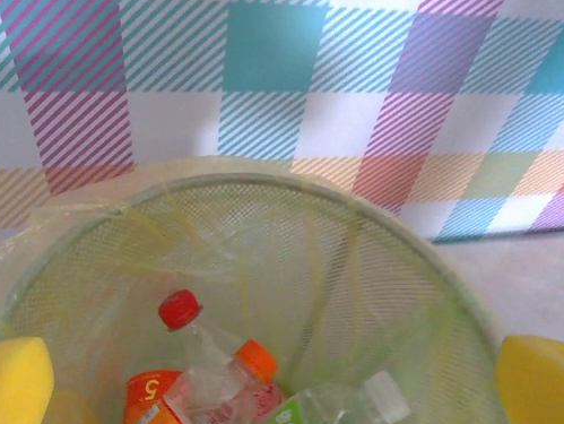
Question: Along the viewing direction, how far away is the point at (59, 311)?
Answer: ~25 cm.

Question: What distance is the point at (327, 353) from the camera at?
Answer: ~40 cm.

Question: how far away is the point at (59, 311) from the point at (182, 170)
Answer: ~11 cm.

